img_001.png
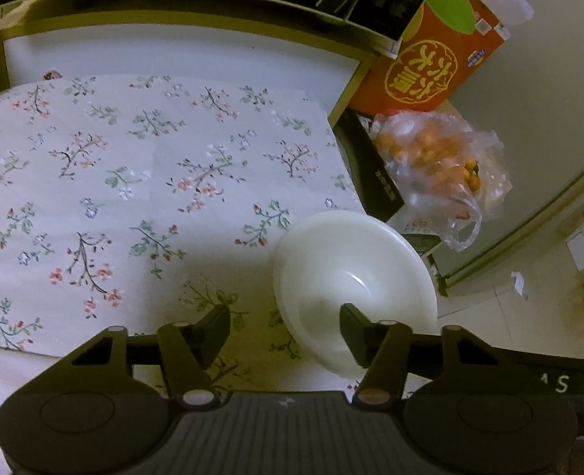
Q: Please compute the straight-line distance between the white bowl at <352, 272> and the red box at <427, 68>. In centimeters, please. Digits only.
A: 49.2
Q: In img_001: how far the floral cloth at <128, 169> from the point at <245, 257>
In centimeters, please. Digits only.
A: 11.9
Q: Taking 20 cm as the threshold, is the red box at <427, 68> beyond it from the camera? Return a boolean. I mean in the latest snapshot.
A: True
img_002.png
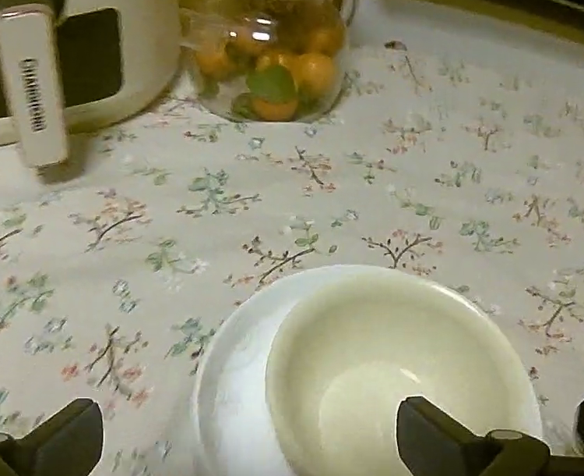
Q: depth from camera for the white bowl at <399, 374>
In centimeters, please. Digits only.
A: 28.2
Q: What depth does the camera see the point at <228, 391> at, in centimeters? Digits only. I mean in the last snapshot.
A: 27.6
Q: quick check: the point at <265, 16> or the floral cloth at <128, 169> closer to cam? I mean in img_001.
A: floral cloth at <128, 169>
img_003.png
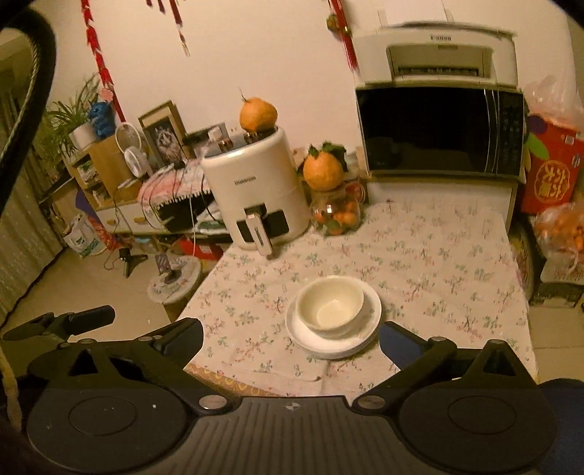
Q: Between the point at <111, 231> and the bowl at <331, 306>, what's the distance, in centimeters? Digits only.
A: 180.1
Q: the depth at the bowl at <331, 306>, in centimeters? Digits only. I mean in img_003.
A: 49.7
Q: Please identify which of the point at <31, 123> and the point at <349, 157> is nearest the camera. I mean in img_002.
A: point at <31, 123>
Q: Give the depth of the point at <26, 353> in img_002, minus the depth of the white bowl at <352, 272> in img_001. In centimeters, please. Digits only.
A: 9.0
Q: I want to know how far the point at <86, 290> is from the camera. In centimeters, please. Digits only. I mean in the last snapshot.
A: 157.9
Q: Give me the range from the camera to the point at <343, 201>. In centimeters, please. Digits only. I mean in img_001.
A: 27.1
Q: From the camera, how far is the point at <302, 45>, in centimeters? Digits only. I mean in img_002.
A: 47.6
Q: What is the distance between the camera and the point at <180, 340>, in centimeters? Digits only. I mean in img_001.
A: 8.6
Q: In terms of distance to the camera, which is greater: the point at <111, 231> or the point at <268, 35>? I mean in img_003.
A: point at <111, 231>
